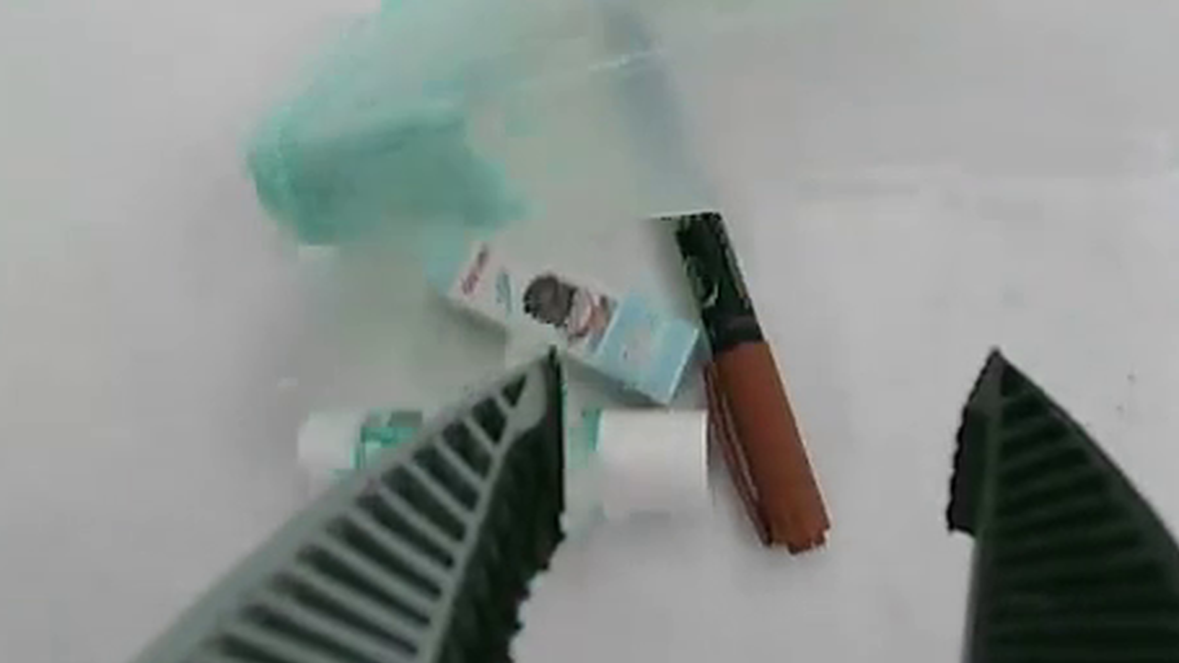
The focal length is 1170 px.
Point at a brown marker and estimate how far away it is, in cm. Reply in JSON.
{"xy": [752, 423], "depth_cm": 23.2}
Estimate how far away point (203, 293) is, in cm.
26.4
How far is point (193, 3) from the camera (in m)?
0.286
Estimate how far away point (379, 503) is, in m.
0.102
